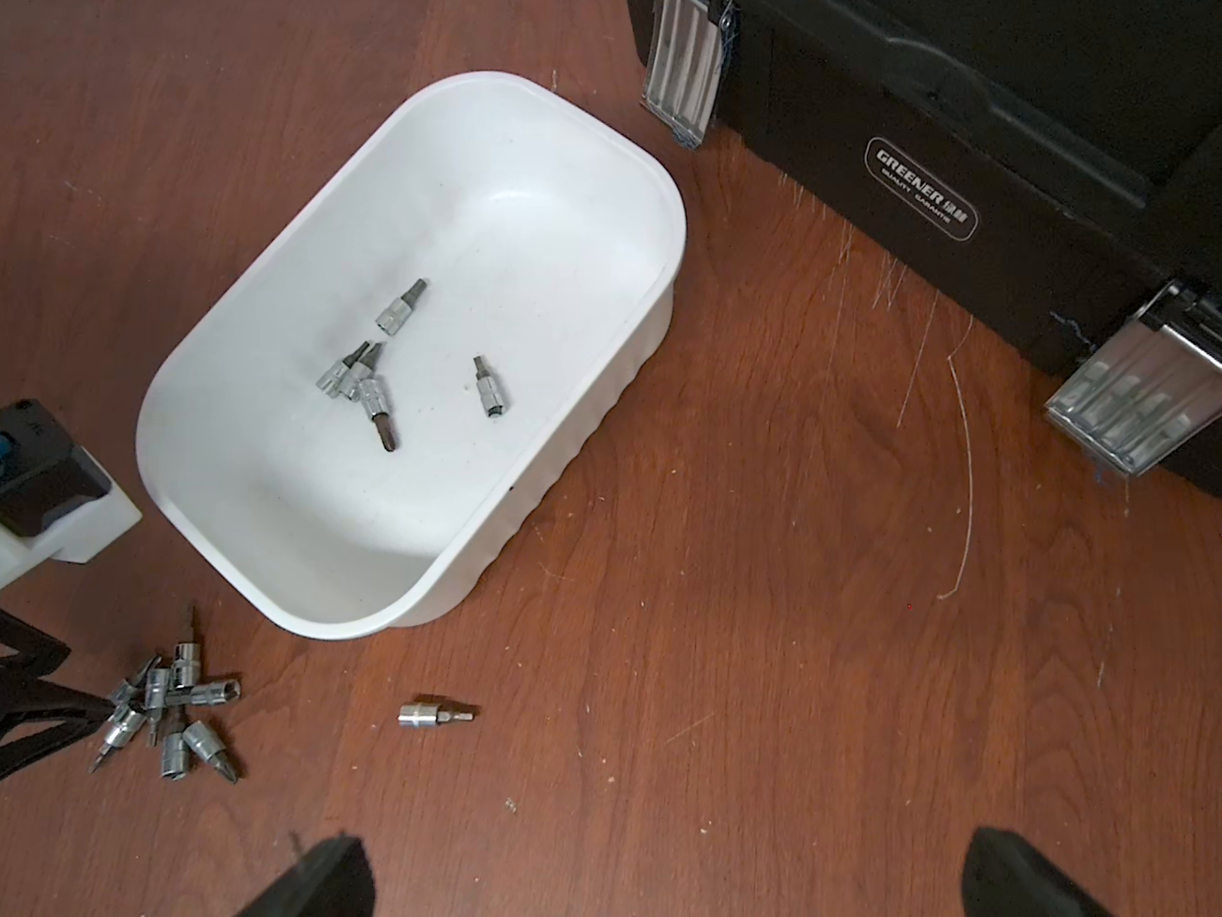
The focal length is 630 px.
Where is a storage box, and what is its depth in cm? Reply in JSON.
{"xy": [501, 203], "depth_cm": 36.0}
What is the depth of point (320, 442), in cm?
32.9
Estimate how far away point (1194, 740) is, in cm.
26.5
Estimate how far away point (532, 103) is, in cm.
31.8
